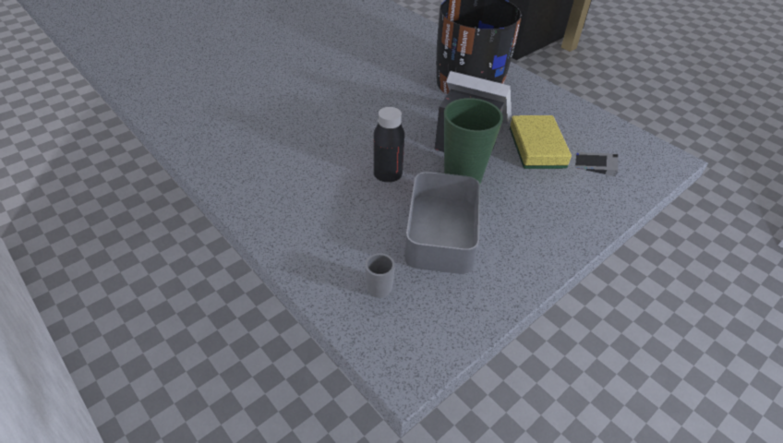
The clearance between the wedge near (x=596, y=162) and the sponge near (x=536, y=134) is 1.1 cm.
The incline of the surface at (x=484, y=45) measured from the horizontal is 90°.
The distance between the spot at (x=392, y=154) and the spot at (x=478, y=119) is 12.6 cm.
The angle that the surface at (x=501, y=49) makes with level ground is 89°.
